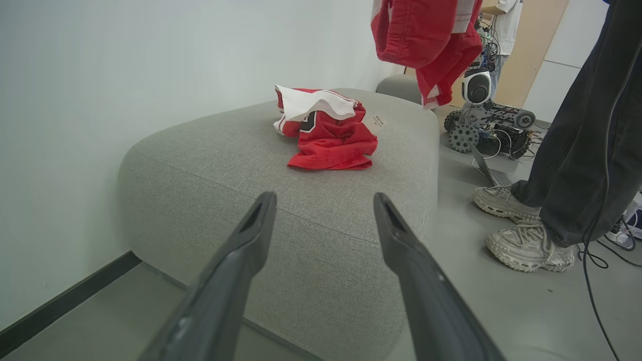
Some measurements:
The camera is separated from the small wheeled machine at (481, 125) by 137.0 centimetres.
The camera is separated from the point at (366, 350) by 33.4 centimetres.
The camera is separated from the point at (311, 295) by 32.1 centimetres.
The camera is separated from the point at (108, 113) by 39.9 centimetres.
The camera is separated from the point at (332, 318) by 32.5 centimetres.
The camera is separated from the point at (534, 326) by 55.8 centimetres.
